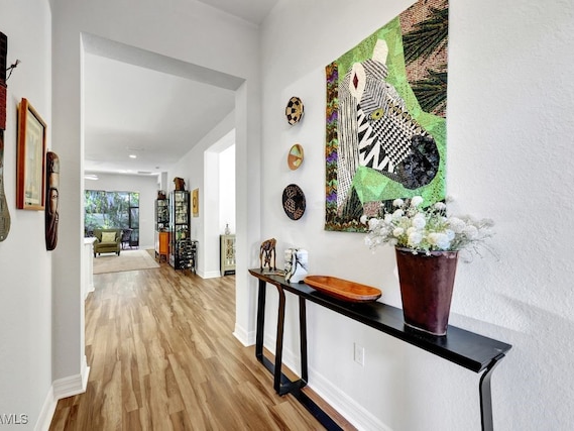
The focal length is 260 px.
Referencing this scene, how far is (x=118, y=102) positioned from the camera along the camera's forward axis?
357cm

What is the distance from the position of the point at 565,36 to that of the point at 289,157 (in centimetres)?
152

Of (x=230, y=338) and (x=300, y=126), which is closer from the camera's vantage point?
(x=300, y=126)

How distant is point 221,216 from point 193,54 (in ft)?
12.7

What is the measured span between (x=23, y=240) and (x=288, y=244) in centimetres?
159

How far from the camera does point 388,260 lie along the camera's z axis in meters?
1.36

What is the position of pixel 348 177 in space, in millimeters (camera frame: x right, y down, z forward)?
(373, -235, 1591)

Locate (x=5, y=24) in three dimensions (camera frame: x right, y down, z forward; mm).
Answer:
(-1135, -769, 1014)

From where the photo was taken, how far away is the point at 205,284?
4763 mm

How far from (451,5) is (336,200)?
3.42 ft

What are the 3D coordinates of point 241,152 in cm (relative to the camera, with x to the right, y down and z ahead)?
(-46, -64, 262)

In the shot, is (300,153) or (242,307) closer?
(300,153)

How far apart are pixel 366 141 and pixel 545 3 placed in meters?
0.78

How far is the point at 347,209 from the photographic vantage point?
1587mm

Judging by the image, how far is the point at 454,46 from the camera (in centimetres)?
112

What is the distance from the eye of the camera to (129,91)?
329 cm

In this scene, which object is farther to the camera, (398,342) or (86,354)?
(86,354)

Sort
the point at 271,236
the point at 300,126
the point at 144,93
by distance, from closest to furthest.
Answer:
the point at 300,126
the point at 271,236
the point at 144,93

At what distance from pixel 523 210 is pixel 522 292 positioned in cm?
29

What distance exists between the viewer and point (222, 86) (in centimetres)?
262

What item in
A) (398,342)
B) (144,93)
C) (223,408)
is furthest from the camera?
(144,93)

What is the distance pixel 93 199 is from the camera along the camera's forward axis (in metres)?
9.28

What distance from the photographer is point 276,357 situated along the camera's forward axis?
1863 mm
